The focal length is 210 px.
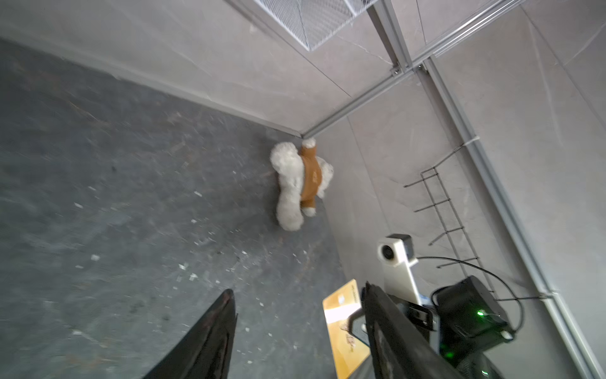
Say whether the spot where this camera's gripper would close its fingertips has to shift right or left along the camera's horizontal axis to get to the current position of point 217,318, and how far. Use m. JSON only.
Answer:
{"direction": "left", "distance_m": 0.029}

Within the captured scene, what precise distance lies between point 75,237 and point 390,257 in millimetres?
413

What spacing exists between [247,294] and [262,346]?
0.094 meters

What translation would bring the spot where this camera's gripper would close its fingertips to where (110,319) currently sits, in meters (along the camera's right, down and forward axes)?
(-0.242, 0.113, 0.173)

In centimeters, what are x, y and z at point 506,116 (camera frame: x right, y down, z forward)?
(52.9, -15.8, 54.8)

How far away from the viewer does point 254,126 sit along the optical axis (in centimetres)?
62.6

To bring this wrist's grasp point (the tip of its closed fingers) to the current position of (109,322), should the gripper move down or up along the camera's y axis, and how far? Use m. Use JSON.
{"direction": "down", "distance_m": 0.116}

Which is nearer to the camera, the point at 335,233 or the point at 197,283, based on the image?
the point at 197,283

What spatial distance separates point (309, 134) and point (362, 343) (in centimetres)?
71.1

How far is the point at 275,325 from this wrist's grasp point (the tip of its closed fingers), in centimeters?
42.5

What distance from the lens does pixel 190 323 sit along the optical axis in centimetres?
33.2

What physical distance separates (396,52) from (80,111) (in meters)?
0.688

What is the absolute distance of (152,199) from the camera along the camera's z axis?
1.148 ft

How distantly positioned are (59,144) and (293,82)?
48.8 cm

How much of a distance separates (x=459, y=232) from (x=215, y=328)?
2.338 feet

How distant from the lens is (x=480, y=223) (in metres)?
0.572

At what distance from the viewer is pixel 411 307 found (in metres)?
0.263

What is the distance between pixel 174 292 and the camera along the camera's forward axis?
12.95 inches

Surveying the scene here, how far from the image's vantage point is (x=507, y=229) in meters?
0.521

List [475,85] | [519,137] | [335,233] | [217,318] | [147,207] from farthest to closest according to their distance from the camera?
[335,233] → [475,85] → [519,137] → [147,207] → [217,318]

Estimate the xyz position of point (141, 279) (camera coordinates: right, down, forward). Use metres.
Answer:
(-0.231, 0.133, 0.304)

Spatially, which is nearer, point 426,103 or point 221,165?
point 221,165

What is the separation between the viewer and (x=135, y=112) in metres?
0.376

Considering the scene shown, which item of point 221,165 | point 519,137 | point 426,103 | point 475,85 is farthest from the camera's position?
point 426,103

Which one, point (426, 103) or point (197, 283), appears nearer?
point (197, 283)

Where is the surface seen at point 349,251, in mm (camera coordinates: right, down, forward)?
(172, 239, 773)

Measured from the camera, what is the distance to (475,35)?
59.2 cm
